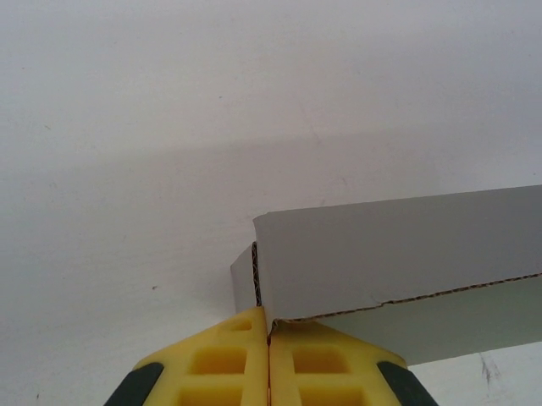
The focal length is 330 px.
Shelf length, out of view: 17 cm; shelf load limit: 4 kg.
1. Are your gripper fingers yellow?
Yes, they're yellow.
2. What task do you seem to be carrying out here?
You seem to be gripping or reaching for the edge of an open cardboard box.
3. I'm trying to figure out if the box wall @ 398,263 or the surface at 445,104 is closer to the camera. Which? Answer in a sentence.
The nearer one is the box wall @ 398,263.
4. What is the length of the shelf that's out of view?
17 cm
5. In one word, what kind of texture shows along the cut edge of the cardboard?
Corrugated
